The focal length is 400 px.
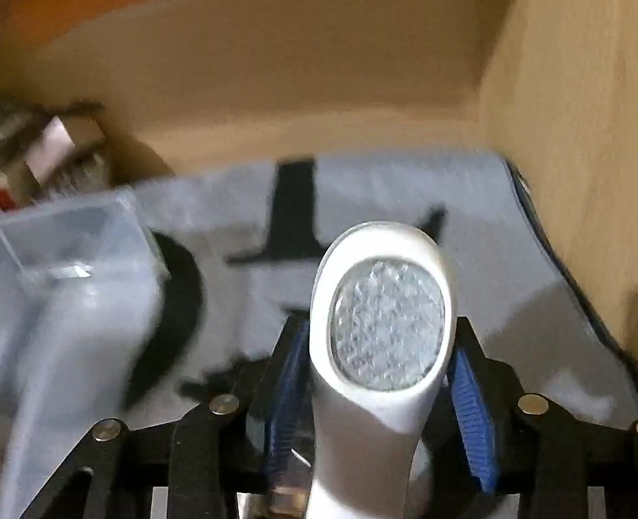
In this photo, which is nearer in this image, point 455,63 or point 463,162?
point 463,162

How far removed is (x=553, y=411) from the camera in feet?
0.231

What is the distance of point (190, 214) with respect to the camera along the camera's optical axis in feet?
1.159

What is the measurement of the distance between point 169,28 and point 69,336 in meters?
0.303

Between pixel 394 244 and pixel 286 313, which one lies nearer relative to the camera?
pixel 394 244

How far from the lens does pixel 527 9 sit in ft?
0.728

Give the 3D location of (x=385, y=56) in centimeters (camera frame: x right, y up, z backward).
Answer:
(6.2, 20.3, -36.0)

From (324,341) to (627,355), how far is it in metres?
0.180

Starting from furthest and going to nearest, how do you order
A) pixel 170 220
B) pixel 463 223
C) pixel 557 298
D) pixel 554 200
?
pixel 170 220 → pixel 463 223 → pixel 554 200 → pixel 557 298

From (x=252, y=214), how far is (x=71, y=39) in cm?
30.3

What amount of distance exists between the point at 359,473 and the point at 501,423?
0.049 meters

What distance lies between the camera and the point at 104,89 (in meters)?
0.379

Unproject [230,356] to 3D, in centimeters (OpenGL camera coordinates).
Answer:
(-5.5, -6.0, -23.8)

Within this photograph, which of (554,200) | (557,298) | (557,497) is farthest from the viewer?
(554,200)

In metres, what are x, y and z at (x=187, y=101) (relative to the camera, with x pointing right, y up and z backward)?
(-0.146, 0.166, -0.394)

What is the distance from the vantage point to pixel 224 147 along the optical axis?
428 mm

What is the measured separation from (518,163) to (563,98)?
93 mm

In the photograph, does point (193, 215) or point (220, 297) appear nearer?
point (220, 297)

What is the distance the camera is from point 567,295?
22.1 centimetres

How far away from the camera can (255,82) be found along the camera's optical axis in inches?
15.04

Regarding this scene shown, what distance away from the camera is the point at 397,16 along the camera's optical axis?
33.1 centimetres

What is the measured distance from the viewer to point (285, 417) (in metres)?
0.082

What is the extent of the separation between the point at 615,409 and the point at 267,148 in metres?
0.400
